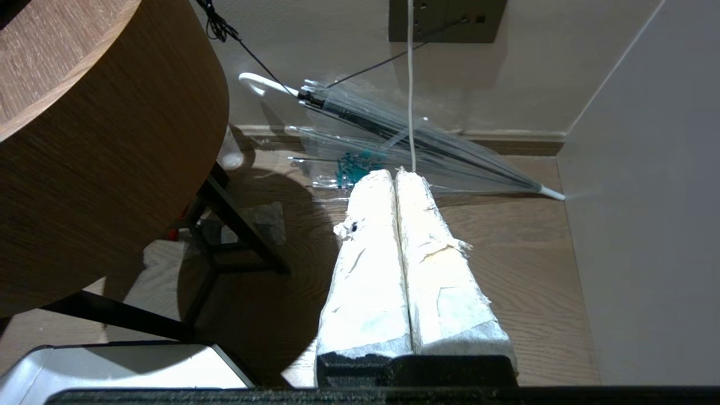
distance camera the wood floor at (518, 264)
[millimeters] 761mm
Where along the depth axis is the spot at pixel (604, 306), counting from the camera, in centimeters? 64.9cm
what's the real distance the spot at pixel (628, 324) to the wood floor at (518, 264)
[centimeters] 21.9cm
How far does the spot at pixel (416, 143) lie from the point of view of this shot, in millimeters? 717mm
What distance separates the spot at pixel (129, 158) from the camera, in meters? 0.274m
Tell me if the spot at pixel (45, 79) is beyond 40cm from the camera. no
